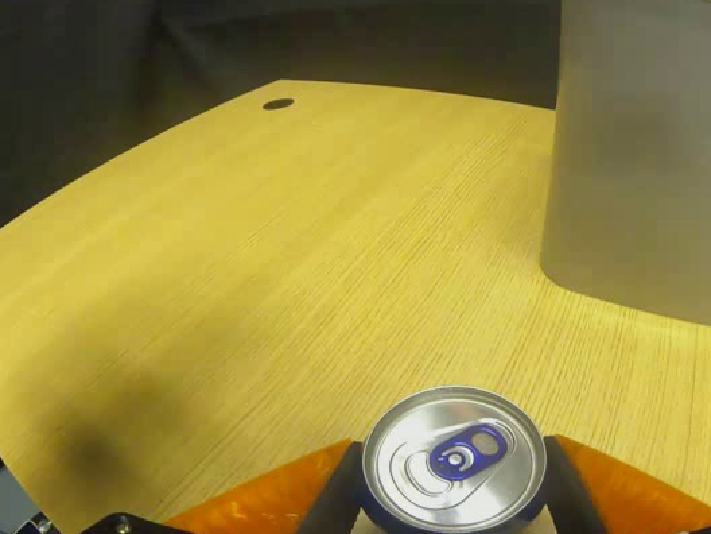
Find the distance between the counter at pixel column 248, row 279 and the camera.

0.341 m.

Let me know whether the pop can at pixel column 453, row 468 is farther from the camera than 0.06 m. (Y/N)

Y.

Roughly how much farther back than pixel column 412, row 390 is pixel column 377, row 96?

0.394 m.

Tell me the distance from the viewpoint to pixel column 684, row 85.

0.149 m.

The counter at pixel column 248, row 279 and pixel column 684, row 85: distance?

0.333 m.

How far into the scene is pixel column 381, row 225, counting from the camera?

0.372 m.

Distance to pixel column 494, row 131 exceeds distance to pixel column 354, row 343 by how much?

0.222 m.

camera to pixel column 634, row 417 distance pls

0.201 m.

